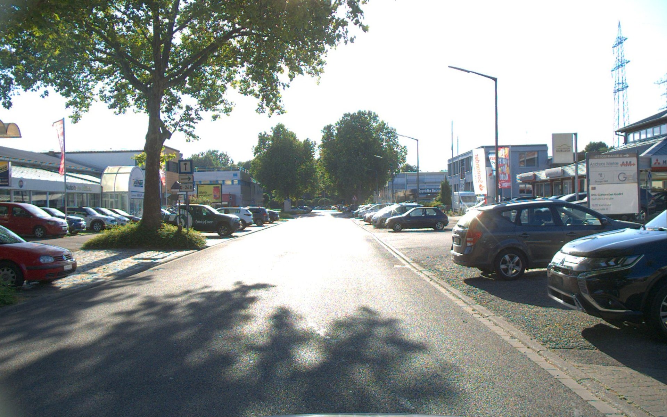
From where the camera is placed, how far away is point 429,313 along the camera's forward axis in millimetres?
8608

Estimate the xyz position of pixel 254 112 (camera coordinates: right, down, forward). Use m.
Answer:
(-3.74, -3.94, 24.88)

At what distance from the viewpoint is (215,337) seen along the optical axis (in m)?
6.68

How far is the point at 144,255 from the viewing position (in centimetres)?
2019

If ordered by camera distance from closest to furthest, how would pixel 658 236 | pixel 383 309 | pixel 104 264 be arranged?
pixel 658 236 < pixel 383 309 < pixel 104 264

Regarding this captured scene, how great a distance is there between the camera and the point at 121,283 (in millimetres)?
13043

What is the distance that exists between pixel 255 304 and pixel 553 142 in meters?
28.8

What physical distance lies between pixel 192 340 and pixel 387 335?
2.34 meters

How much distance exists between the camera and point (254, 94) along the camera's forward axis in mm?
26589

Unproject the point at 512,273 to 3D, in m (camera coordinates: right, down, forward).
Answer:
(3.51, 1.32, 11.32)

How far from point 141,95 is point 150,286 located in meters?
15.7

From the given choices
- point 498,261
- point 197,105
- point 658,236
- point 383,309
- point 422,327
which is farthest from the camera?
point 197,105

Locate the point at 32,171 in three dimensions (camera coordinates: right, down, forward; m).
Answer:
(-25.91, -2.73, 47.48)

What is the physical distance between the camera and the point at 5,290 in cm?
978

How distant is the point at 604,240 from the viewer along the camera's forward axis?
6.51 meters

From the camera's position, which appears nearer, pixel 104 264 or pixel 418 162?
pixel 104 264

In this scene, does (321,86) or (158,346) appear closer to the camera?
(158,346)

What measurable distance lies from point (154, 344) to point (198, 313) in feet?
6.51

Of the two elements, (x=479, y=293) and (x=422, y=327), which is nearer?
(x=422, y=327)

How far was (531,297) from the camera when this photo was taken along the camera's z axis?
9364 millimetres

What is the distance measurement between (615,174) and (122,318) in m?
27.8

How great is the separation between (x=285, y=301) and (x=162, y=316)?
2.03 metres

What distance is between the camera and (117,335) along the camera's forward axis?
7.02m
